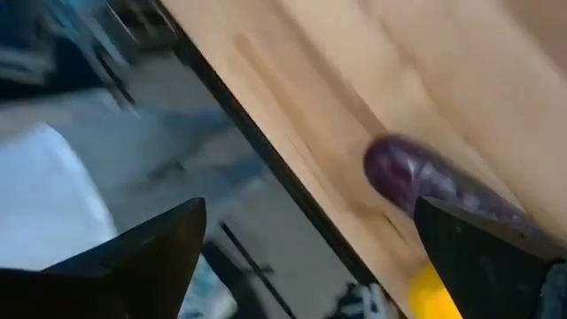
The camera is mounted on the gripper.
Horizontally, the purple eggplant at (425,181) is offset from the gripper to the right.
